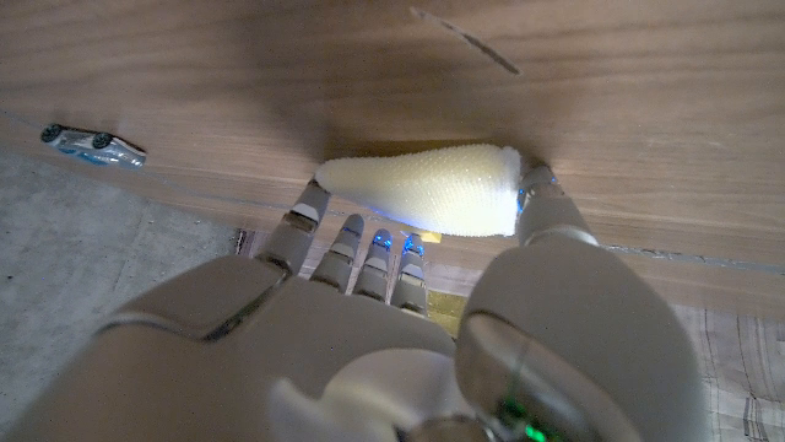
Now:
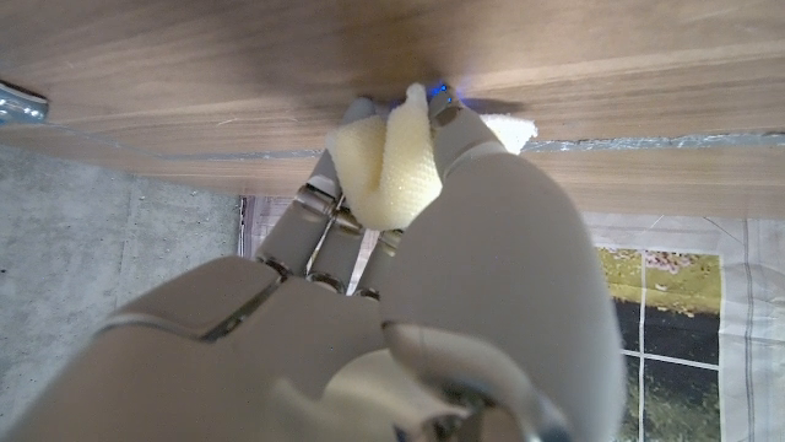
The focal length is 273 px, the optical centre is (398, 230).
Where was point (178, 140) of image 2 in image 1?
[226, 189]
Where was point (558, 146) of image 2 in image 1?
hidden
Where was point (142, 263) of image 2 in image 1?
[136, 283]
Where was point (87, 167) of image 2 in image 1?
[111, 189]
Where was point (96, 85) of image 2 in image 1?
[197, 155]
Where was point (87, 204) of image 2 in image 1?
[102, 222]
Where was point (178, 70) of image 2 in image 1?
[272, 161]
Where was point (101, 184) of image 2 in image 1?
[118, 205]
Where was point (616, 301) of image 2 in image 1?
hidden
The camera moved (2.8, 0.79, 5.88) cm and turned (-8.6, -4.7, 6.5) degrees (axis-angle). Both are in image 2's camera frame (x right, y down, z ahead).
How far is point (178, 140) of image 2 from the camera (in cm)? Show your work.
Same point in image 1: (226, 189)
Lens distortion: small
Without the rotation = (226, 189) rotated by (8.6, 4.7, -6.5) degrees = (246, 167)
Parallax in x = 246 - 178 = 68 px
Pixels from centre = 246 - 398 = -152 px
Depth = (focal length * move right - pixels from centre * move ahead) / parallax = (273 * 2.8 - (-152) * 5.88) / 68 = (764.4 - (-893.76)) / 68 = 1658.16 / 68 = 24.4 cm
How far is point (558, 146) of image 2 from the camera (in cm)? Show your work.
Same point in image 1: hidden, so can't triangulate
Depth by eye ~ 17.8 cm
